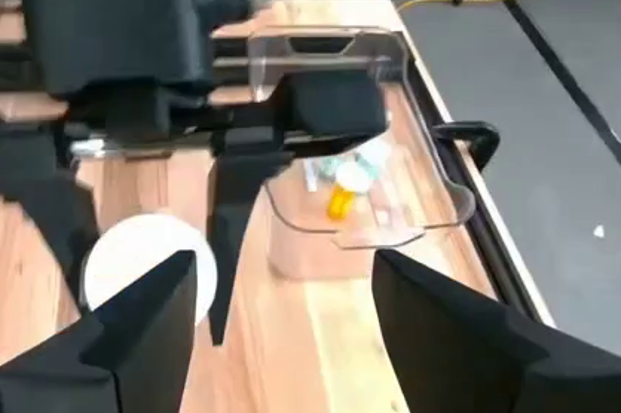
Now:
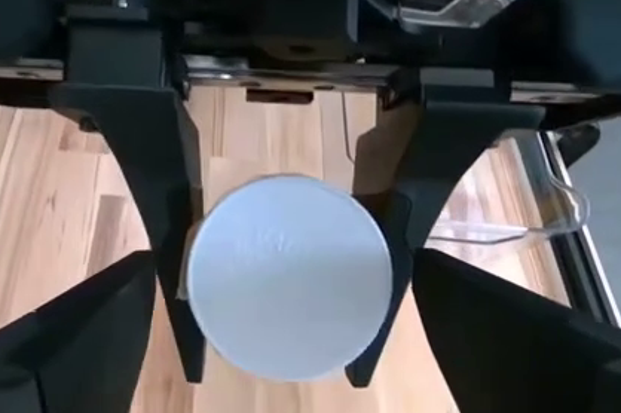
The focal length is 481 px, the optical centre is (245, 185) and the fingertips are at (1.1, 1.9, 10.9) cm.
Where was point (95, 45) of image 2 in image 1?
[6, 149]
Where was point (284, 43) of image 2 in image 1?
[126, 133]
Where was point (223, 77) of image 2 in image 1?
[100, 153]
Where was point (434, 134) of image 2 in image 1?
[230, 173]
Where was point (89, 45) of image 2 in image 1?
[2, 150]
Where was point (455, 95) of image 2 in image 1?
[243, 149]
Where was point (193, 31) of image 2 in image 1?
[70, 129]
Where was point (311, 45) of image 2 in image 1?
[140, 134]
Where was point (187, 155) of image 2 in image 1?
[76, 210]
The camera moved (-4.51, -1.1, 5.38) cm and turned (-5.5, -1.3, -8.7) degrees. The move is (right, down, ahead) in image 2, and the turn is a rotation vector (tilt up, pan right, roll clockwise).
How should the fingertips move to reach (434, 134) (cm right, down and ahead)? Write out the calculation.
Match in image 1: (230, 173)
Lens distortion: small
Corrected for the turn = (230, 173) rotated by (5.5, 1.3, 8.7) degrees = (246, 125)
Shift in x = 246 - 434 = -188 px
Pixels from centre = 246 - 245 = 1 px
Depth = (focal length × move right - pixels from centre × move ahead) / shift = (481 × (-4.51) - 1 × 5.38) / (-188) = (-2169.31 - 5.38) / (-188) = -2174.69 / (-188) = 11.6 cm
Right of the camera = (x - centre x) × depth / focal length = (434 - 245) × 11.6 / 481 = 4.6 cm
Down from the camera = (y - centre y) × depth / focal length = (134 - 185) × 11.6 / 481 = -1.2 cm
From the fingertips = (right, down, depth) - fingertips = (4.6, -1.2, 11.6) - (1.1, 1.9, 10.9) = (3.5, -3.1, 0.7) cm
Is that point where the fingertips would close? no
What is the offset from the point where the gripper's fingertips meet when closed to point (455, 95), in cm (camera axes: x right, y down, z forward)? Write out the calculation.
Match in image 1: (243, 149)
Lens distortion: small
Corrected for the turn = (243, 149) rotated by (5.5, 1.3, 8.7) degrees = (263, 103)
Shift in x = 263 - 455 = -192 px
Pixels from centre = 263 - 245 = 18 px
Depth = (focal length × move right - pixels from centre × move ahead) / shift = (481 × (-4.51) - 18 × 5.38) / (-192) = (-2169.31 - 96.84) / (-192) = -2266.15 / (-192) = 11.8 cm
Right of the camera = (x - centre x) × depth / focal length = (455 - 245) × 11.8 / 481 = 5.2 cm
Down from the camera = (y - centre y) × depth / focal length = (95 - 185) × 11.8 / 481 = -2.2 cm
From the fingertips = (right, down, depth) - fingertips = (5.2, -2.2, 11.8) - (1.1, 1.9, 10.9) = (4.1, -4.1, 0.9) cm
Is that point where the fingertips would close? no
